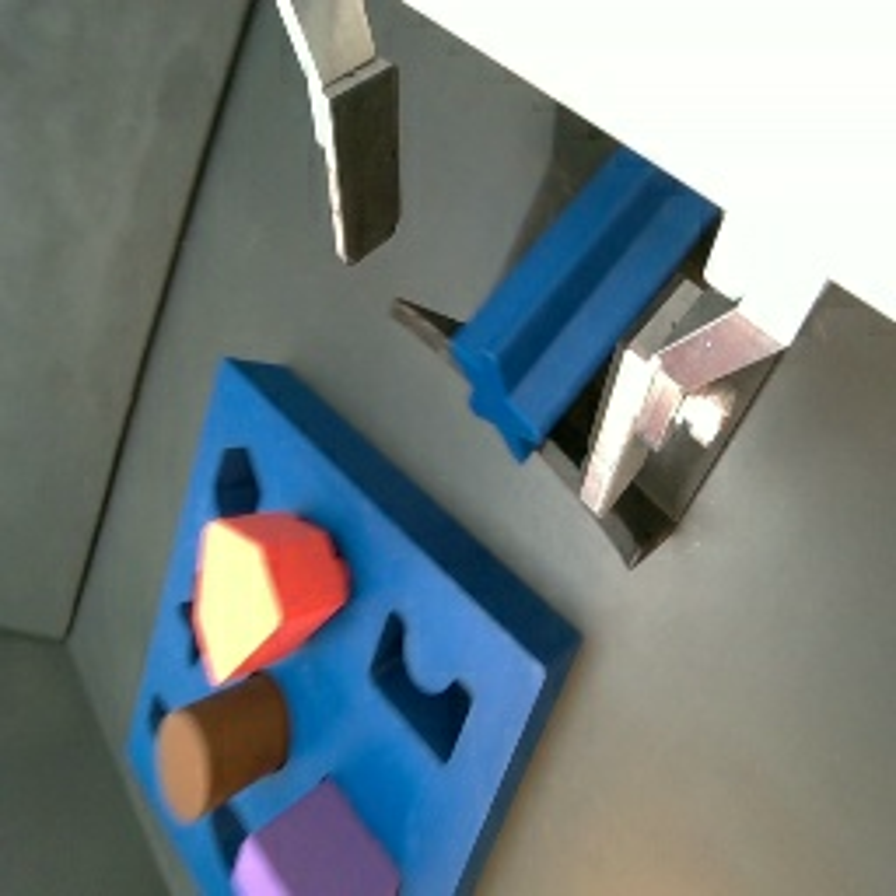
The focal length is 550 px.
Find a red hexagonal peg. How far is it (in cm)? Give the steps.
Pixel: (267, 582)
Edge pixels: (195, 608), (343, 566)
Span in pixels = √((343 - 195)² + (608 - 566)²) = 154 px
Physical span ≈ 6.9 cm
Distance from the camera = focal length × physical span / span in pixels = 550 × 6.9 / 154 = 24.6 cm
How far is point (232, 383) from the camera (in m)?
0.317
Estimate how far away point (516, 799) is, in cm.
27.7
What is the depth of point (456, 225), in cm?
29.5
